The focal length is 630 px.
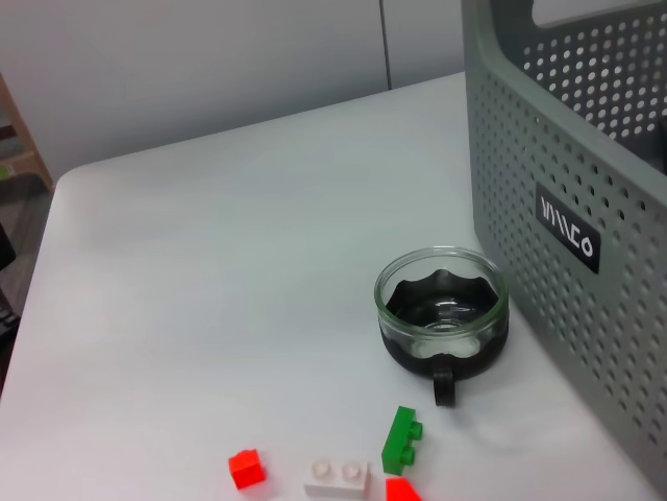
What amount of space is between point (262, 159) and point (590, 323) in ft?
1.291

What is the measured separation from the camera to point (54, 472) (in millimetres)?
359

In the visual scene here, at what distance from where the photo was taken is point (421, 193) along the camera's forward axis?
52.0 centimetres

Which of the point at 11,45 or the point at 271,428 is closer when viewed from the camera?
the point at 271,428

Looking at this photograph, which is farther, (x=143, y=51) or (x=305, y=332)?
(x=143, y=51)

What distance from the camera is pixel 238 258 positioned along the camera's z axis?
1.611 feet

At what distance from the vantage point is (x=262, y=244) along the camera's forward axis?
1.644 ft

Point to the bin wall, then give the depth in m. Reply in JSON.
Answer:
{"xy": [563, 188], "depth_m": 0.286}

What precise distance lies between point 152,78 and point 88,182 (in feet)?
0.422

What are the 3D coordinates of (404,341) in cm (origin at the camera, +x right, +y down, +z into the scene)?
(3.6, 4.8, 34.6)

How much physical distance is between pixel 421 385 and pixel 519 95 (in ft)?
0.553

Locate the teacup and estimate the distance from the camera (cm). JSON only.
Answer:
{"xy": [443, 314], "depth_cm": 39.4}

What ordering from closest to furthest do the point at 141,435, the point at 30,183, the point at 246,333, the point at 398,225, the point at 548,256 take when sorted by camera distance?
the point at 548,256 < the point at 141,435 < the point at 246,333 < the point at 398,225 < the point at 30,183

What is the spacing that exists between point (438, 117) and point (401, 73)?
0.382ft

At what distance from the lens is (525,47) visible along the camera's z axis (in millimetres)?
423

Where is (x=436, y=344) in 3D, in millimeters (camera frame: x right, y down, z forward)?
(51, 48, 337)

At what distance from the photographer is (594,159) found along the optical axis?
0.824 ft

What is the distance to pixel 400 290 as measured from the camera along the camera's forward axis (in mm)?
385

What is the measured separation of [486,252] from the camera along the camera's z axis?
429mm
